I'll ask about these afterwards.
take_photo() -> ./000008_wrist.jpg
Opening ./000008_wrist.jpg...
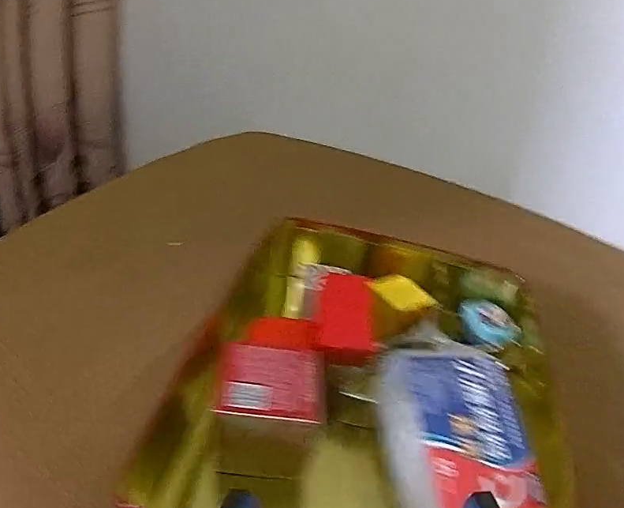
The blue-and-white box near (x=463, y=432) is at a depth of 209 mm.
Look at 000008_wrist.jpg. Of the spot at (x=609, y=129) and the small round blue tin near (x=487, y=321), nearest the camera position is the small round blue tin near (x=487, y=321).
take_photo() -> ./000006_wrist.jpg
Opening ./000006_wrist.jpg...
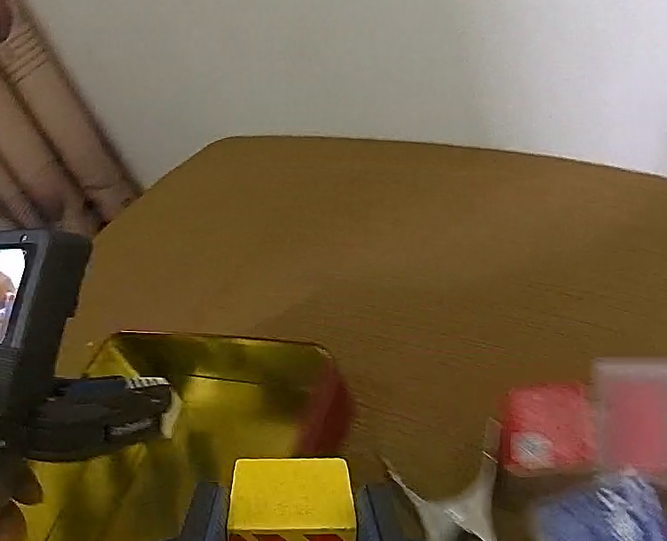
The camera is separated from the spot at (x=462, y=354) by 337 mm.
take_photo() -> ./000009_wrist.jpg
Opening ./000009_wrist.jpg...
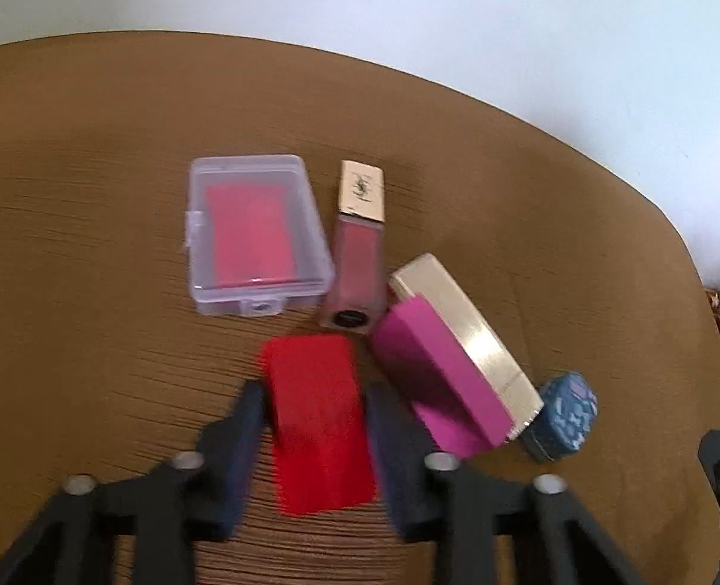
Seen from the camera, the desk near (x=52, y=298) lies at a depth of 127 mm.
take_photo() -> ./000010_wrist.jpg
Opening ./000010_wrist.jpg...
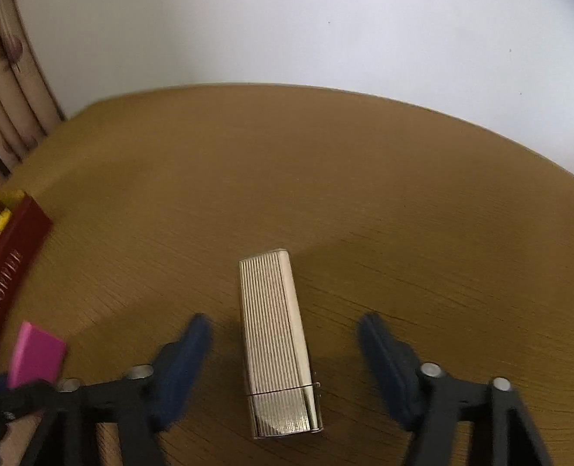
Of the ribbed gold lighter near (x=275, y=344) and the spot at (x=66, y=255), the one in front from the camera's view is the ribbed gold lighter near (x=275, y=344).
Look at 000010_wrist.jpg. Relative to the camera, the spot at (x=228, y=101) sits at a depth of 291 mm.
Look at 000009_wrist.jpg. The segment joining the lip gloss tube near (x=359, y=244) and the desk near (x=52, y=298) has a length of 152 mm.
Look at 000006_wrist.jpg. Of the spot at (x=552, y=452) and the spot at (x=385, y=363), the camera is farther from the spot at (x=385, y=363).
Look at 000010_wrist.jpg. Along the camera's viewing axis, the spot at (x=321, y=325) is 122 mm out.
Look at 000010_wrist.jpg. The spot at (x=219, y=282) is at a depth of 143 mm.
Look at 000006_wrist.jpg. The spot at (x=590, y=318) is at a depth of 323 mm.
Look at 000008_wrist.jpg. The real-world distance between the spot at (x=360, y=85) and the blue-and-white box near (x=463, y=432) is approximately 530 mm.
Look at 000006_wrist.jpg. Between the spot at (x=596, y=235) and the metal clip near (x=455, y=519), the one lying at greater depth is the spot at (x=596, y=235).
